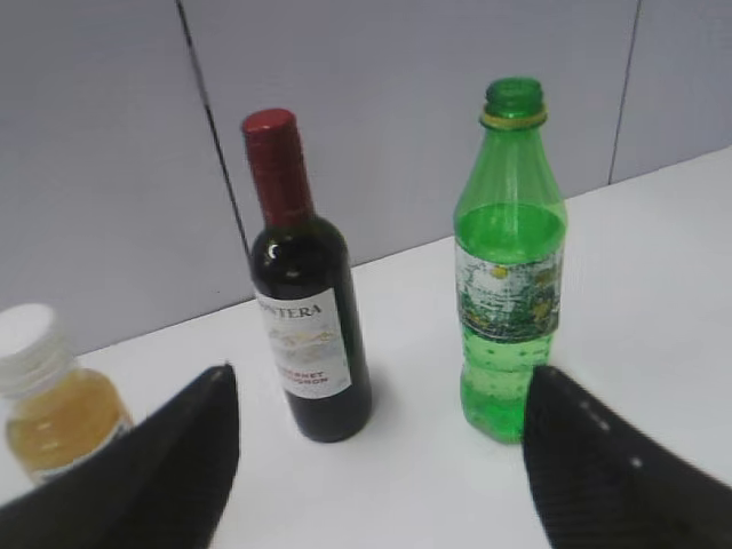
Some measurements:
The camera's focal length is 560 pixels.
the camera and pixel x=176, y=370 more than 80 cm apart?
No.

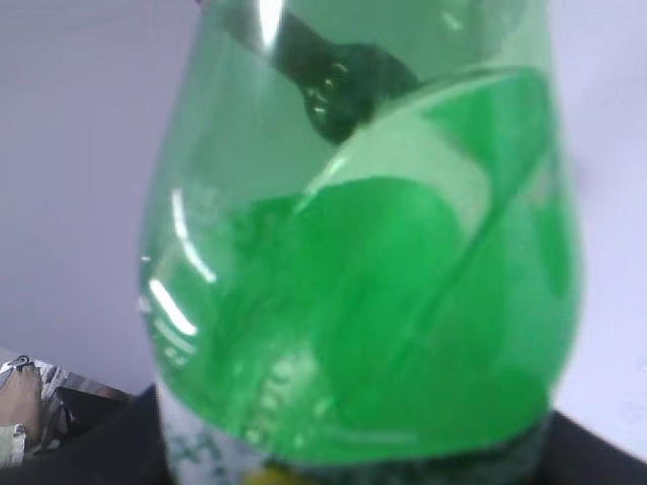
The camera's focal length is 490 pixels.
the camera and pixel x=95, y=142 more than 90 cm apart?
No.

